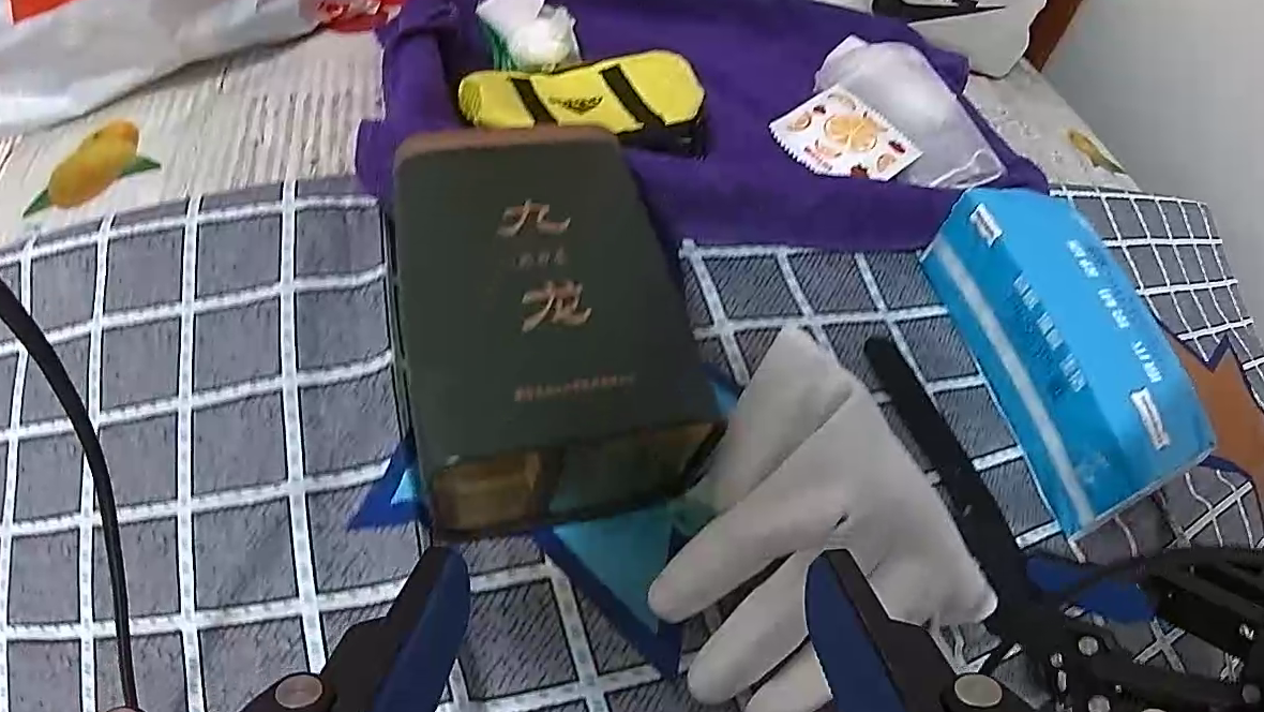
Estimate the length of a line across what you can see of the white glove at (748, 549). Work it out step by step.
Actual span ≈ 8.6 cm
Edge pixels: (651, 604), (911, 459)
Apparent span = √((911 − 651)² + (604 − 459)²) = 298 px
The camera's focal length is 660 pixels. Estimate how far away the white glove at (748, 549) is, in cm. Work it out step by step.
Depth = focal length × actual span / apparent span = 660 × 8.6 / 298 = 19.0 cm
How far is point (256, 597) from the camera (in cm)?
17.0
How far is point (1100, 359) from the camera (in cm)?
22.1
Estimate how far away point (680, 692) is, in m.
0.18
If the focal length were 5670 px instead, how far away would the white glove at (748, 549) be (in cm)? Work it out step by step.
Depth = focal length × actual span / apparent span = 5670 × 8.6 / 298 = 163.6 cm
